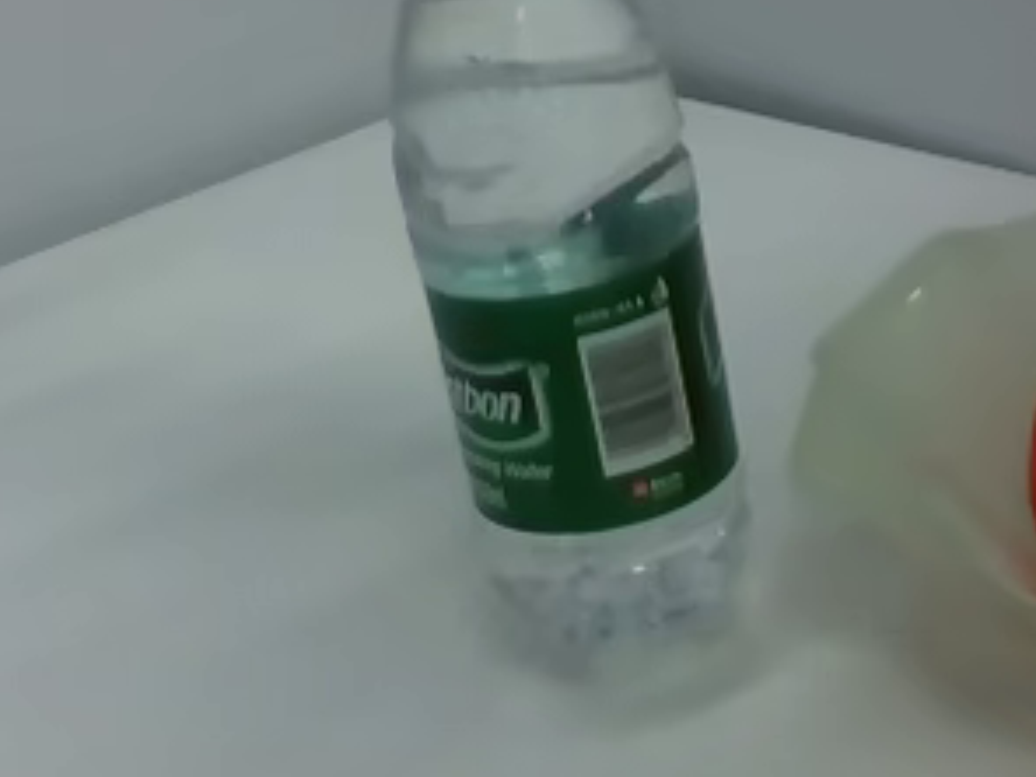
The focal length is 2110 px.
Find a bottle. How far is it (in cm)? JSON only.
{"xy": [551, 197], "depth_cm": 43.7}
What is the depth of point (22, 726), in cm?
52.8
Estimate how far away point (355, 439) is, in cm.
64.0
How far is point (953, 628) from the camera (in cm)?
46.8
